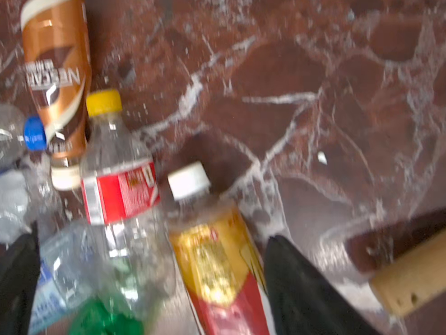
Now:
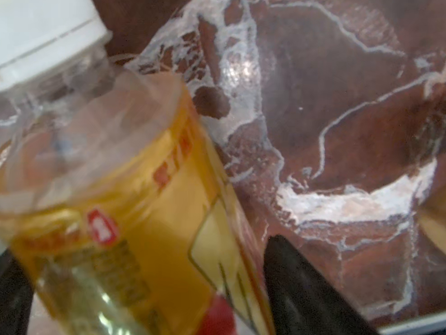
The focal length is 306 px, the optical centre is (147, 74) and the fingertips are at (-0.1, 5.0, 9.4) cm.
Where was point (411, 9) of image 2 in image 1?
[348, 182]
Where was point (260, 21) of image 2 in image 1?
[279, 181]
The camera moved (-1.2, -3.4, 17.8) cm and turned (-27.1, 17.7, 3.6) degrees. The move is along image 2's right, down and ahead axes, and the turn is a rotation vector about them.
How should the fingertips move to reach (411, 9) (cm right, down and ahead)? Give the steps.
Match in image 1: (348, 182)
Lens distortion: small
With the camera's turn undone = (348, 182) rotated by (27.1, -17.7, -3.6) degrees = (228, 20)
Shift in x = 228 − 411 = -183 px
Pixels from centre = 228 − 147 = 81 px
Depth = (focal length × move right − pixels from centre × move ahead) ÷ shift = (306 × (-1.2) − 81 × 17.8) ÷ (-183) = (-367.2 − 1441.8) ÷ (-183) = -1809 ÷ (-183) = 9.9 cm
Right of the camera = (x − centre x) × depth ÷ focal length = (411 − 147) × 9.9 ÷ 306 = 8.5 cm
Down from the camera = (y − centre y) × depth ÷ focal length = (9 − 74) × 9.9 ÷ 306 = -2.1 cm
Offset = (right, down, depth) − fingertips = (8.5, -2.1, 9.9) − (-0.1, 5.0, 9.4) = (8.6, -7.1, 0.5) cm
Would closing now pinch that exact spot? no
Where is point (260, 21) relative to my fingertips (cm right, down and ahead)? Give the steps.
Match in image 1: (279, 181)
Lens distortion: small
With the camera's turn undone = (279, 181) rotated by (27.1, -17.7, -3.6) degrees = (174, 24)
Shift in x = 174 − 260 = -86 px
Pixels from centre = 174 − 147 = 27 px
Depth = (focal length × move right − pixels from centre × move ahead) ÷ shift = (306 × (-1.2) − 27 × 17.8) ÷ (-86) = (-367.2 − 480.6) ÷ (-86) = -847.8 ÷ (-86) = 9.9 cm
Right of the camera = (x − centre x) × depth ÷ focal length = (260 − 147) × 9.9 ÷ 306 = 3.7 cm
Down from the camera = (y − centre y) × depth ÷ focal length = (21 − 74) × 9.9 ÷ 306 = -1.7 cm
Offset = (right, down, depth) − fingertips = (3.7, -1.7, 9.9) − (-0.1, 5.0, 9.4) = (3.8, -6.7, 0.5) cm
Would closing now pinch that exact spot? no
